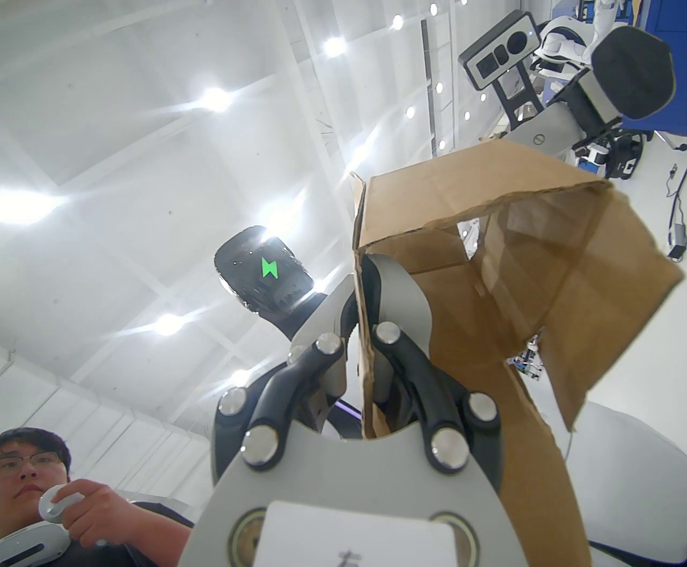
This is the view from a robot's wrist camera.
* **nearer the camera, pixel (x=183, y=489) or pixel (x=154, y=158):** pixel (x=154, y=158)
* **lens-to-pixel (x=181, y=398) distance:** 3.56m
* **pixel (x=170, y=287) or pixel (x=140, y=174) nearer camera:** pixel (x=140, y=174)
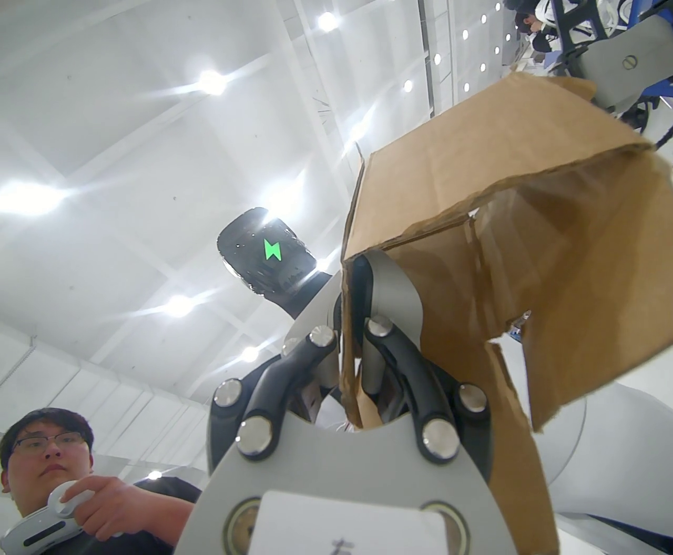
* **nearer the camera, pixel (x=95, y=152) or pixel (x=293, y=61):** pixel (x=95, y=152)
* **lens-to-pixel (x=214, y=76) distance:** 2.76m
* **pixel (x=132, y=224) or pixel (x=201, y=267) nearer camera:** pixel (x=132, y=224)
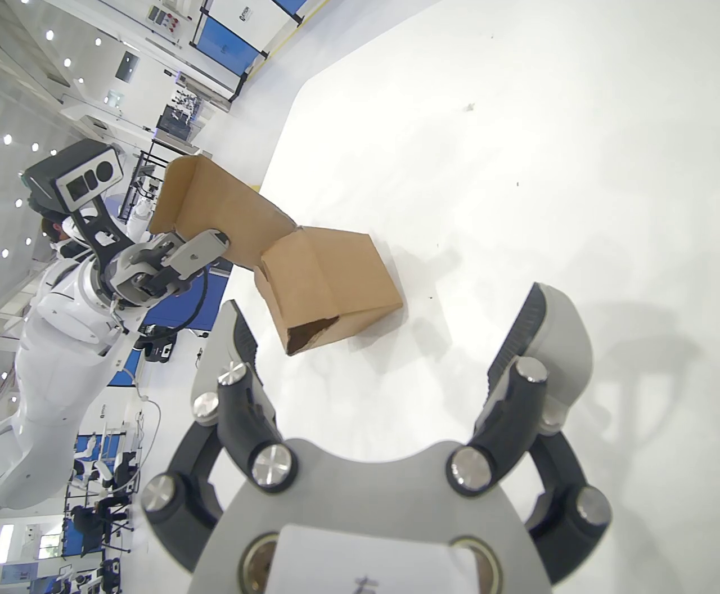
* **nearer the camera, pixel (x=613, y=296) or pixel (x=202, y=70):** pixel (x=613, y=296)
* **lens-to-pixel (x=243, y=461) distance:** 0.06m
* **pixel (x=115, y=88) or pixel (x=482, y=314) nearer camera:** pixel (x=482, y=314)
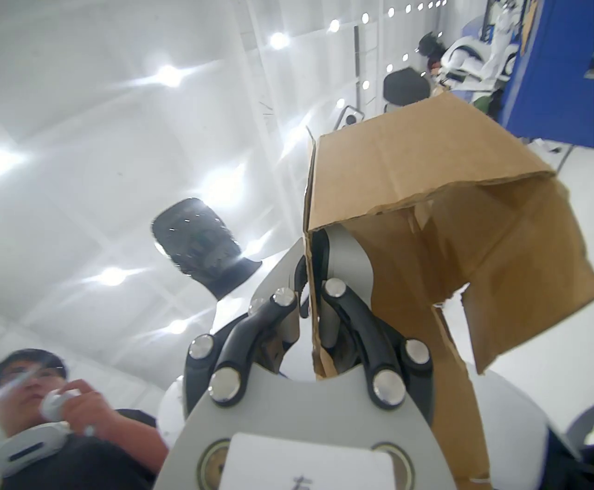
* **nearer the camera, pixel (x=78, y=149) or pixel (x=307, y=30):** pixel (x=78, y=149)
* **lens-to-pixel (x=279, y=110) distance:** 3.98m
